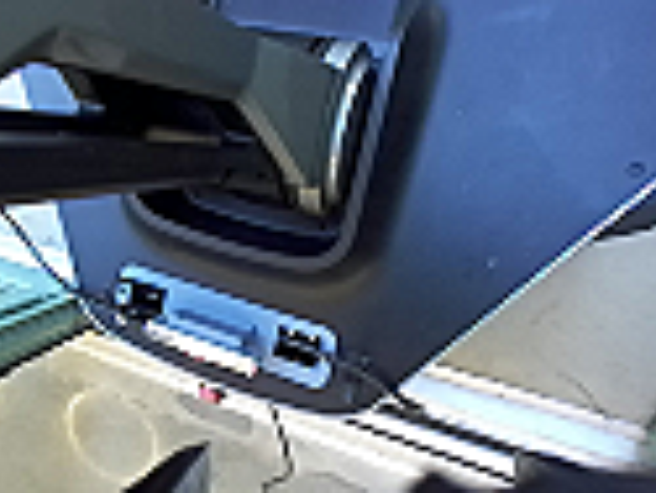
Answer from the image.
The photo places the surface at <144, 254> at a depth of 43.7 cm.
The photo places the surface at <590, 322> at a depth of 60.1 cm.
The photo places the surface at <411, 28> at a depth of 34.5 cm.
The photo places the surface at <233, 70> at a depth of 20.0 cm.
